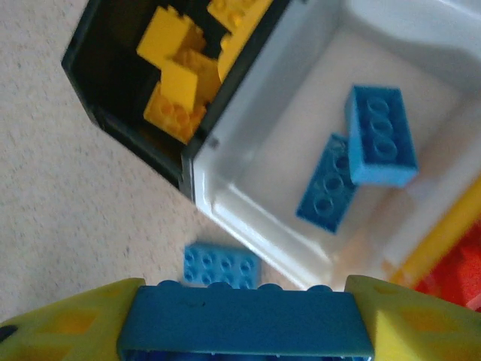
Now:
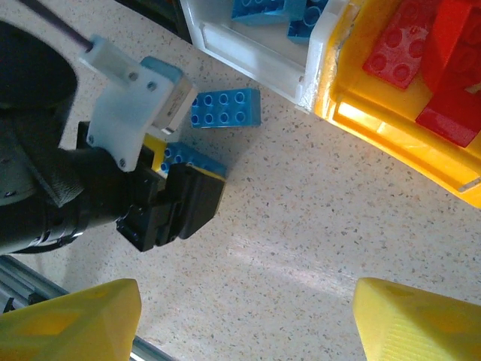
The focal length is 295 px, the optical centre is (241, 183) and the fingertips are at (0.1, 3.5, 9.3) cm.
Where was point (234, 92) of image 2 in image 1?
[238, 258]
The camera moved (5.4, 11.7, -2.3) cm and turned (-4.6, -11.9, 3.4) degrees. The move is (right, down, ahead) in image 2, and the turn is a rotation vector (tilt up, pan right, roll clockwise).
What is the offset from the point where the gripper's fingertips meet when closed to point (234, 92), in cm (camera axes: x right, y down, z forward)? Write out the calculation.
Match in image 1: (238, 258)
Lens distortion: small
Without the rotation = (238, 258) rotated by (4.6, 11.9, -3.4) degrees = (303, 233)
Shift in y = 233 - 92 = 141 px
Pixels from centre = 233 - 183 = 50 px
Depth = (focal length * move down - pixels from centre * move ahead) / shift = (295 * 11.7 - 50 * (-2.3)) / 141 = (3451.5 - (-115)) / 141 = 3566.5 / 141 = 25.3 cm
Right of the camera = (x - centre x) * depth / focal length = (234 - 241) * 25.3 / 295 = -0.6 cm
Down from the camera = (y - centre y) * depth / focal length = (92 - 183) * 25.3 / 295 = -7.8 cm
From the fingertips = (right, down, depth) - fingertips = (-0.6, -7.8, 25.3) - (0.1, 3.5, 9.3) = (-0.7, -11.3, 16.0) cm
Is that point where the fingertips would close? no
